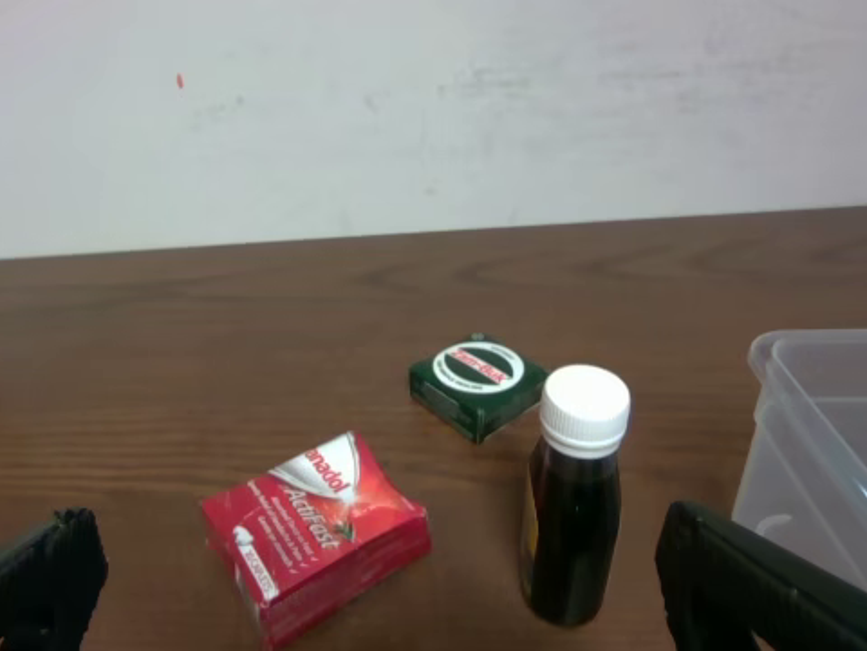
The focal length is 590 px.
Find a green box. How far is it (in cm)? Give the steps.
Pixel: (475, 382)
Edges: (438, 352), (518, 413)
Size in pixels = √((518 - 438)² + (413 - 352)²) = 101 px
Actual size ≈ 6.4 cm
Distance from the camera = focal length × actual size / size in pixels = 590 × 6.4 / 101 = 37.4 cm
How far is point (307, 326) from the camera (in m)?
0.482
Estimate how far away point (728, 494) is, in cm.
30.1
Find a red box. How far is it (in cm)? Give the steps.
Pixel: (315, 527)
Edges: (235, 576), (394, 488)
Size in pixels = √((394 - 235)² + (576 - 488)²) = 182 px
Actual size ≈ 8.0 cm
Distance from the camera = focal length × actual size / size in pixels = 590 × 8.0 / 182 = 25.9 cm
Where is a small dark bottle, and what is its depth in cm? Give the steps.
Pixel: (571, 509)
Edges: (526, 491), (620, 499)
Size in pixels = √((620 - 526)² + (499 - 491)²) = 94 px
Actual size ≈ 3.4 cm
Distance from the camera = focal length × actual size / size in pixels = 590 × 3.4 / 94 = 21.3 cm
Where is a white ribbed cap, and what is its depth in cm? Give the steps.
Pixel: (584, 395)
Edges: (585, 366), (585, 458)
Size in pixels = 458 - 366 = 92 px
Actual size ≈ 3.4 cm
Distance from the camera = focal length × actual size / size in pixels = 590 × 3.4 / 92 = 21.8 cm
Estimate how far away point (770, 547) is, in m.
0.075
